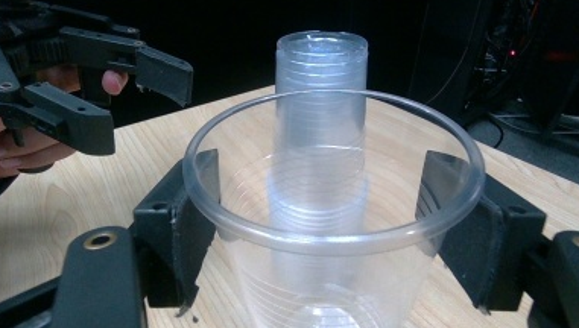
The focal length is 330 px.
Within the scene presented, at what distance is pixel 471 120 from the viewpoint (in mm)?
1562

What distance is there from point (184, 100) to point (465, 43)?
1351 millimetres

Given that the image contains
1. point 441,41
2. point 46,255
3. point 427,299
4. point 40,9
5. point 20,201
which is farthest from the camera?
point 441,41

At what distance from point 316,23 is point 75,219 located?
1.174 m

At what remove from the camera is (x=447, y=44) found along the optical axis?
129.4cm

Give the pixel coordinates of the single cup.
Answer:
(330,228)

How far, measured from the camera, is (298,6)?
1.183 m

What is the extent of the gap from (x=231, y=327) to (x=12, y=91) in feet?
0.634

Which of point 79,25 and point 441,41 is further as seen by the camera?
point 441,41

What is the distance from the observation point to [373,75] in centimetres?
152.1

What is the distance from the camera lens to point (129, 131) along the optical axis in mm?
475

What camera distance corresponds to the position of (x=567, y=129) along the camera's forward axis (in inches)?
62.17

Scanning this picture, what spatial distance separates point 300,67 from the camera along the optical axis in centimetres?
16.6

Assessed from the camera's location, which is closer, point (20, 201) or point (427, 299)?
point (427, 299)

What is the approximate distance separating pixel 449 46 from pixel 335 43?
1.330m

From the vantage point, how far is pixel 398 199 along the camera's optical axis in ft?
0.321

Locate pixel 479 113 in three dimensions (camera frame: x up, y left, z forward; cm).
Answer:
(24.6, -91.4, 158.8)

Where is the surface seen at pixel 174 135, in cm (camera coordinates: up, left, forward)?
(4.0, 16.3, 46.3)
